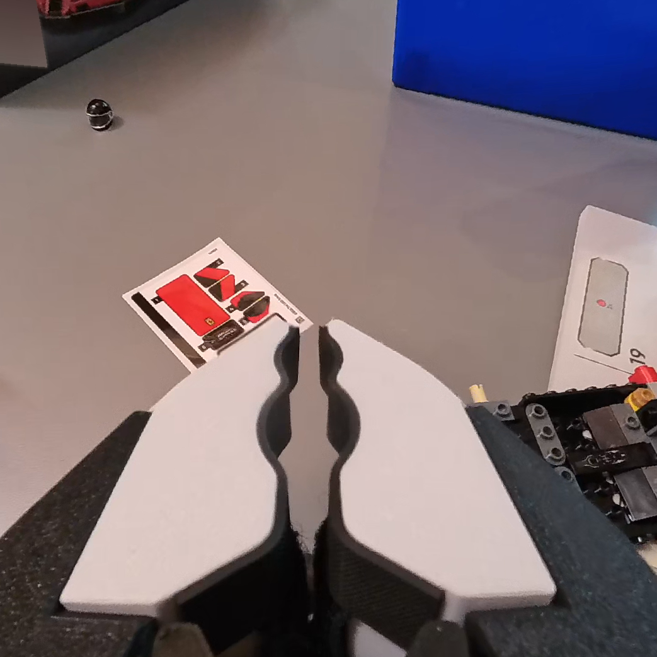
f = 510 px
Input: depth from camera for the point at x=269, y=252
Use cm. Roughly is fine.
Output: About 24 cm.
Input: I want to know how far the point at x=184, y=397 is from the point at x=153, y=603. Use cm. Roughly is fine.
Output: About 4 cm.
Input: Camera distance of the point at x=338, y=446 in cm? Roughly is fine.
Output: About 11 cm.
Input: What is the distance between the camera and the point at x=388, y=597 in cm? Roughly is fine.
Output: About 7 cm.
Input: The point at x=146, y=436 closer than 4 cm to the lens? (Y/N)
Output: N.
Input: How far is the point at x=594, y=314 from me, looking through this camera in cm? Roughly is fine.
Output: About 23 cm.
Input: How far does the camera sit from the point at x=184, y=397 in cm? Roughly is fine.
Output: About 10 cm.
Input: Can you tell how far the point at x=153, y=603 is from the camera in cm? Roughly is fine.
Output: About 6 cm.
